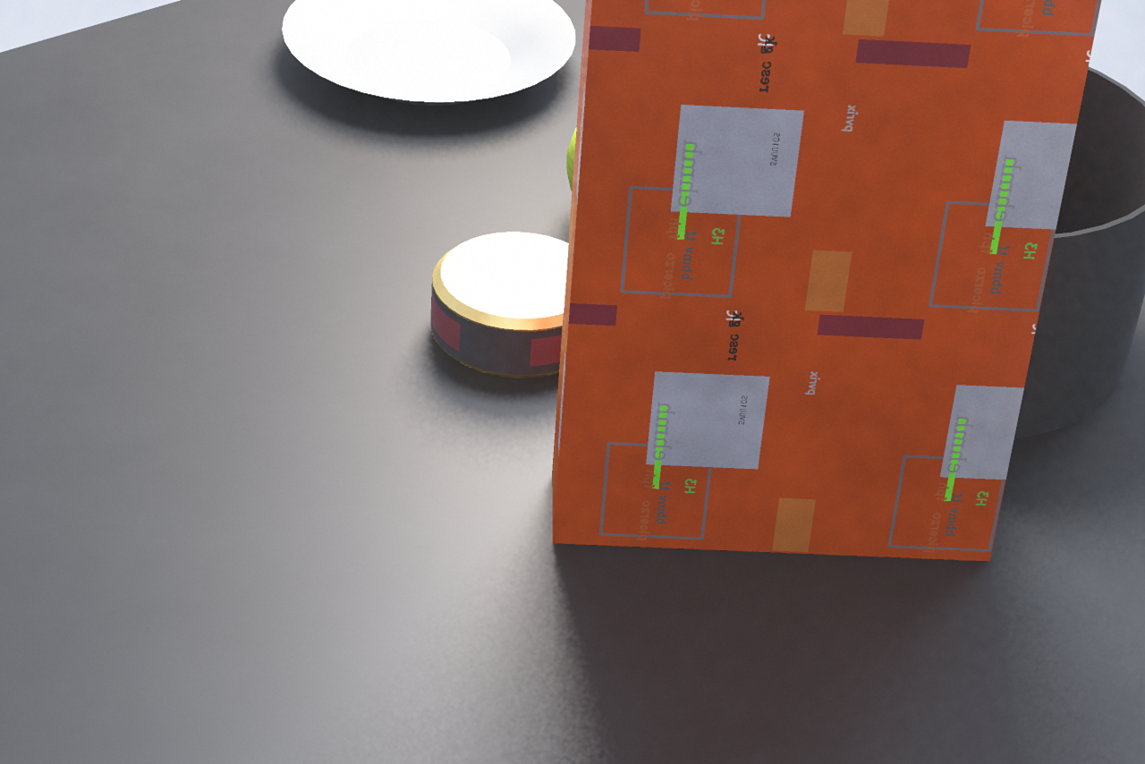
[request] Nearer to camera: the plate at column 430, row 46, or the surface at column 971, row 499?
[reply] The surface at column 971, row 499, I think.
[request] Estimate depth: the can at column 502, row 303. Report lengths in m.
[reply] Roughly 1.23 metres.
[request] how much deeper in the frame is the surface at column 465, row 5 than the surface at column 1075, row 157
Report lengths in m.
[reply] The surface at column 465, row 5 is farther by 0.22 metres.
[request] What distance is the surface at column 251, row 604 from the camera at, in m?
[reply] 1.09 metres, roughly.
